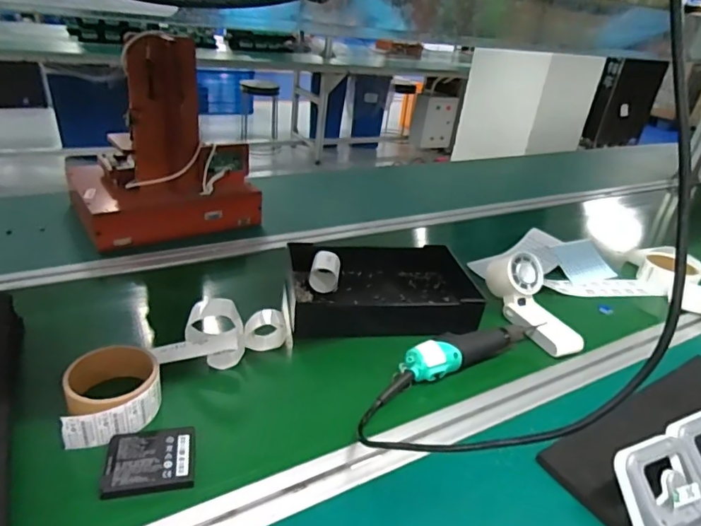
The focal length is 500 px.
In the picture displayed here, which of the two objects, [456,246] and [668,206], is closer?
[668,206]

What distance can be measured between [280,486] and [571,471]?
27.2cm

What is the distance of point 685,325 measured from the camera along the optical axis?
0.773 meters

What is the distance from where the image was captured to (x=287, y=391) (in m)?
0.563

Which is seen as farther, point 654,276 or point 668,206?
point 668,206

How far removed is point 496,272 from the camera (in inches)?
28.41

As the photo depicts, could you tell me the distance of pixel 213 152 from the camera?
812mm

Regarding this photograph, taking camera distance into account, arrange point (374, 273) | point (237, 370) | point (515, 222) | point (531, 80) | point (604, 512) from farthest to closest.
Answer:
1. point (531, 80)
2. point (515, 222)
3. point (374, 273)
4. point (237, 370)
5. point (604, 512)

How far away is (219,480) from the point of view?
0.441m

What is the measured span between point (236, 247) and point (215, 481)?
0.438m

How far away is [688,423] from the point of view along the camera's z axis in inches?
18.36

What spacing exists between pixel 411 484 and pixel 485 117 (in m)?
2.532

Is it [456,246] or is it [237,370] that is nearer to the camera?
[237,370]

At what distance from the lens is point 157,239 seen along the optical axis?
2.534 ft

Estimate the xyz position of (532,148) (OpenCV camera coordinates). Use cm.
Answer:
(91.1, -57.5, 248.1)

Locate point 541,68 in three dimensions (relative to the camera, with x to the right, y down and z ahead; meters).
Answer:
(0.886, -0.902, 2.295)

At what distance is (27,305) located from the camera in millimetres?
592

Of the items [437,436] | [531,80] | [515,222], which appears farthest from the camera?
[531,80]

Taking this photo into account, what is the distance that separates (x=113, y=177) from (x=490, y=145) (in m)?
2.253

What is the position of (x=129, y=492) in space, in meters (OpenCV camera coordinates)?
(-0.185, 0.193, 0.416)

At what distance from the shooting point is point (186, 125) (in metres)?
0.767

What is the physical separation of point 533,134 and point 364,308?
2130mm

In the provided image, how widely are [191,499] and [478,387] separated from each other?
13.36 inches
